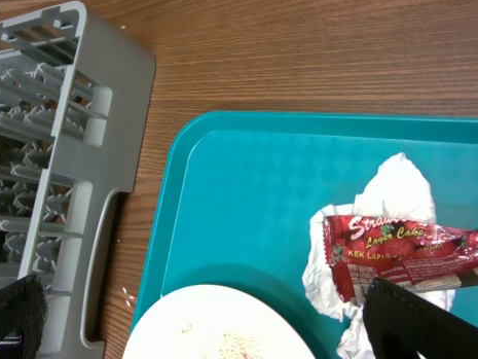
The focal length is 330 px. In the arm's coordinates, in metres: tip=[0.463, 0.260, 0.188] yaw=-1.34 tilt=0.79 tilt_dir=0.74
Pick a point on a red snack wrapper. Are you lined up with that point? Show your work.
Red snack wrapper: pixel (408, 251)
Spot straight below the gripper: (308, 270)
Offset right in the image ≈ 0.066 m
Offset up in the image ≈ 0.013 m
Image right, in the arm's axes = (cos(yaw), sin(yaw)) = (cos(-1.34), sin(-1.34)) = (0.229, -0.973)
Image up, in the arm's axes = (-sin(yaw), cos(yaw)) = (0.973, 0.229)
Move = offset right * image right + offset up * image up = 0.066 * (0.229, -0.973) + 0.013 * (0.973, 0.229) = (0.028, -0.061) m
Target = tip + move = (0.463, 0.260) + (0.028, -0.061) = (0.491, 0.199) m
Length of the move = sqrt(0.028^2 + (-0.061)^2) = 0.067 m
Lined up (within 0.02 m)? 0.067 >= 0.02, so no
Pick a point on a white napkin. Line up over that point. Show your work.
White napkin: pixel (395, 198)
Spot straight below the gripper: (308, 270)
Offset right in the image ≈ 0.063 m
Offset up in the image ≈ 0.049 m
Image right, in the arm's axes = (cos(yaw), sin(yaw)) = (cos(-1.34), sin(-1.34)) = (0.229, -0.973)
Image up, in the arm's axes = (-sin(yaw), cos(yaw)) = (0.973, 0.229)
Move = offset right * image right + offset up * image up = 0.063 * (0.229, -0.973) + 0.049 * (0.973, 0.229) = (0.062, -0.050) m
Target = tip + move = (0.463, 0.260) + (0.062, -0.050) = (0.525, 0.210) m
Length of the move = sqrt(0.062^2 + (-0.050)^2) = 0.080 m
Lined up already (within 0.02 m)? 0.080 >= 0.02, so no
